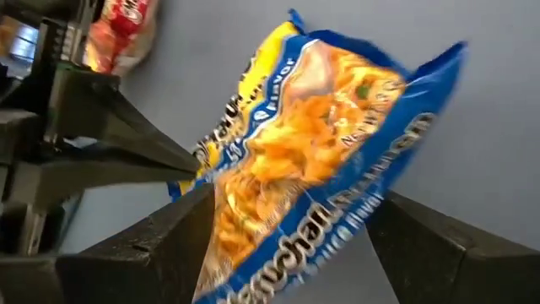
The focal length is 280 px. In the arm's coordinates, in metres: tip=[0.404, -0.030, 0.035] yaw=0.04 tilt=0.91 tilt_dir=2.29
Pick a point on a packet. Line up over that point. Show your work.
Packet: at (305, 153)
Where the gripper would land: (294, 196)
Error right in the image ~ 0.013 m
Error up in the image ~ 0.011 m
Image right, in the arm's axes = (cos(yaw), sin(yaw)) = (cos(0.04), sin(0.04)) = (0.999, 0.040)
Image up, in the arm's axes = (-sin(yaw), cos(yaw)) = (-0.040, 0.999)
Move = error right * image right + error up * image up = 0.013 * (0.999, 0.040) + 0.011 * (-0.040, 0.999) = (0.013, 0.012) m
Goal = tip + move = (0.404, -0.030) + (0.013, 0.012) = (0.417, -0.018) m
Length of the move = sqrt(0.013**2 + 0.012**2) = 0.018 m
Already lined up (within 0.02 m)? 0.018 < 0.02, so yes
